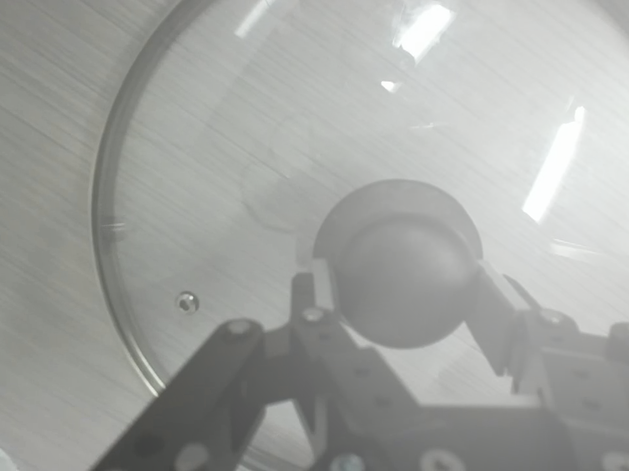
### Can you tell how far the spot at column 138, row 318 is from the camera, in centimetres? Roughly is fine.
23 cm.

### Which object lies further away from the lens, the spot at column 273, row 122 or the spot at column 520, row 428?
The spot at column 273, row 122.

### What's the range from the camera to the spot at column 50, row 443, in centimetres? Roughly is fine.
25 cm.

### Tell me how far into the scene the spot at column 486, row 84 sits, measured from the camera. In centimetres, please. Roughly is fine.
19 cm.

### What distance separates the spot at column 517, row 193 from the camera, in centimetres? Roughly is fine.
20 cm.

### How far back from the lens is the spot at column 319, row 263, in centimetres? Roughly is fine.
16 cm.

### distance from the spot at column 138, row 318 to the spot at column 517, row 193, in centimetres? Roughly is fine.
18 cm.

